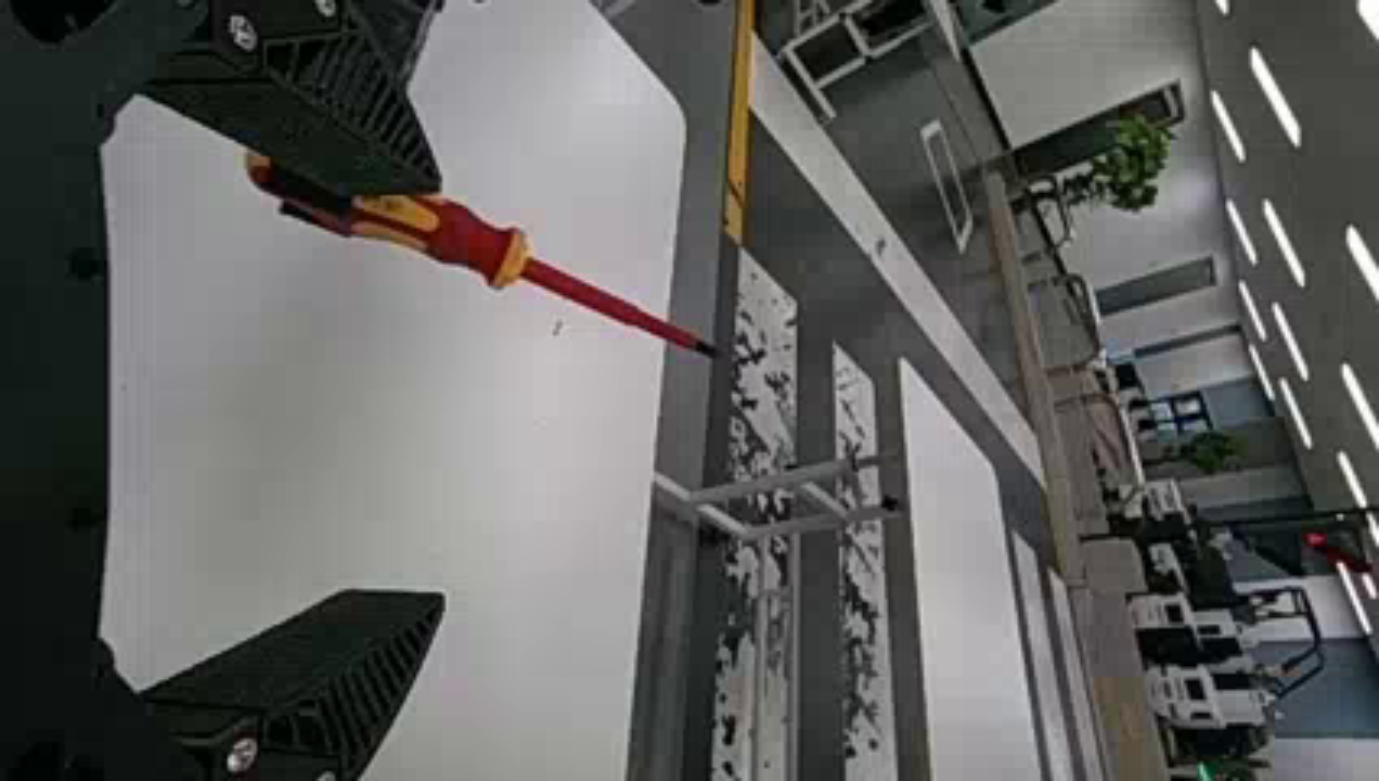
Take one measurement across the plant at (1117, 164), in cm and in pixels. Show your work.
Real span ≈ 88.0 cm
Opposite edges: (1106, 203), (1131, 119)
Apparent span = √((1131 - 1106)² + (203 - 119)²) = 88 px
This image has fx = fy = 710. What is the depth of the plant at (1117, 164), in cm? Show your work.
Depth = focal length × real span / apparent span = 710 × 88.0 / 88 = 710.0 cm
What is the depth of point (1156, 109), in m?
8.11
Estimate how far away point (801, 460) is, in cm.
255.4
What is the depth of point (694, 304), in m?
2.26
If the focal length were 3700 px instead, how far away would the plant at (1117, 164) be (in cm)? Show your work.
Depth = focal length × real span / apparent span = 3700 × 88.0 / 88 = 3700.0 cm
